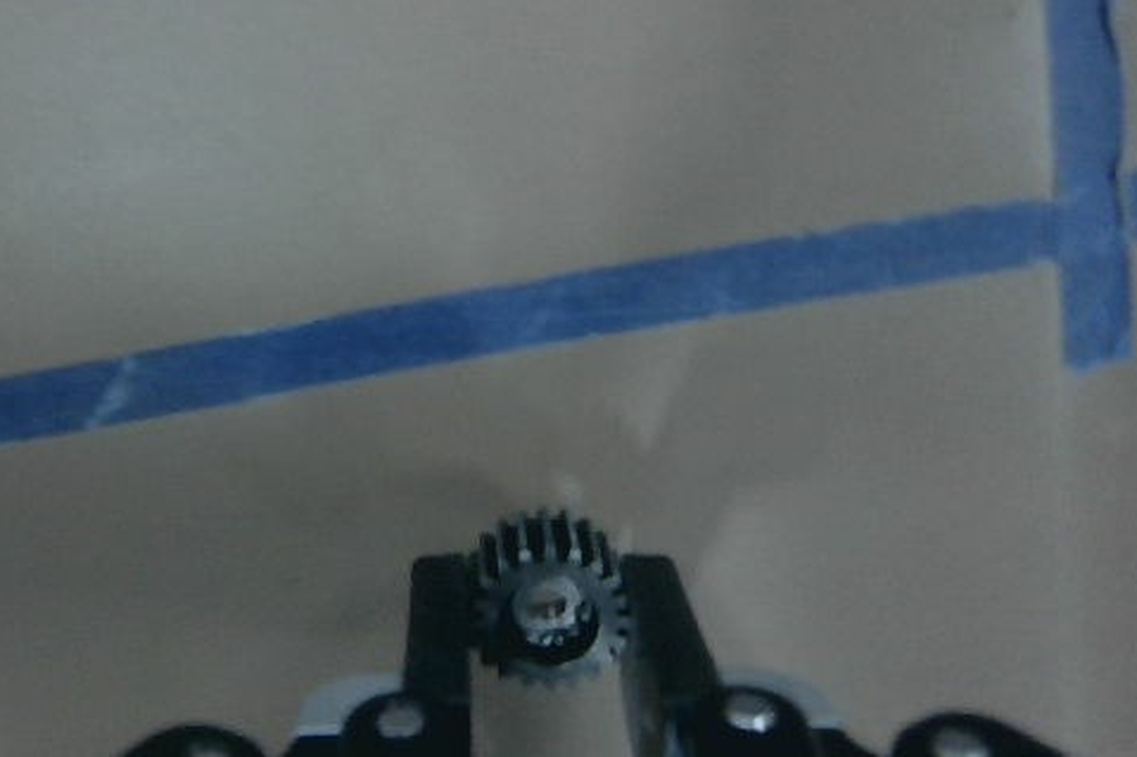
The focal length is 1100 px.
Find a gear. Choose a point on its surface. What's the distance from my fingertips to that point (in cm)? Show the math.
Where the fingertips would meet: at (542, 624), depth ≈ 16.0 cm
Gear: at (554, 615), depth ≈ 14.0 cm
Forward = object depth − fingertip depth = 14.0 − 16.0 = -2.0 cm
Right of the fingertips ≈ 0.0 cm
Down from the fingertips ≈ -0.8 cm
Total distance = √(forward² + right² + down²) = √((-2.0)² + 0.0² + (-0.8)²) = 2.2 cm
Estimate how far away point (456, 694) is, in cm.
11.6
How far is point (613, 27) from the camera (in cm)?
14.5
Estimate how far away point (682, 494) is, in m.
0.16
